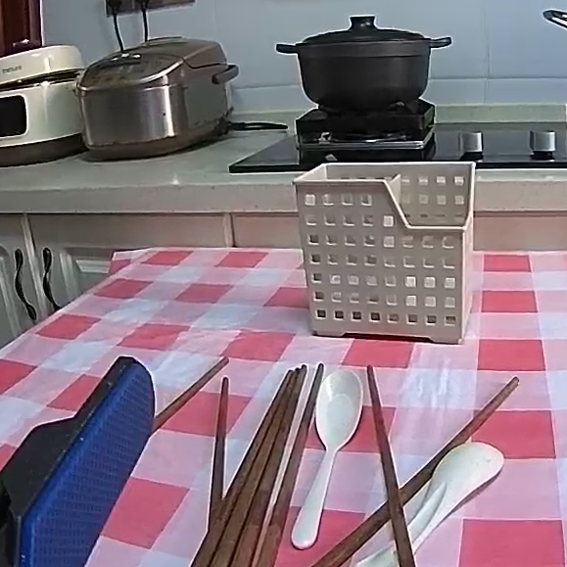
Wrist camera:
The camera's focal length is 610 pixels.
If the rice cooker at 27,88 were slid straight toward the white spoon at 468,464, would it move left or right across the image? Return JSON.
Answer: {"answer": "right"}
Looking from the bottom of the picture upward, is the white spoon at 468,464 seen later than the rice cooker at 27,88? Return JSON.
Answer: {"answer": "no"}
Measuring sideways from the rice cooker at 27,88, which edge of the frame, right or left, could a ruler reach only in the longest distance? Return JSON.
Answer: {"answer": "right"}
